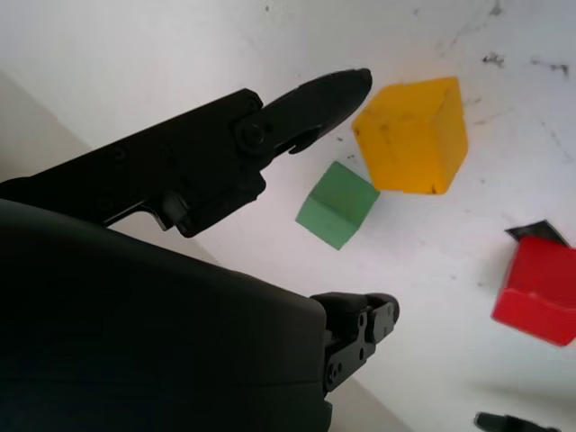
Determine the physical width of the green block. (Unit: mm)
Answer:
49 millimetres
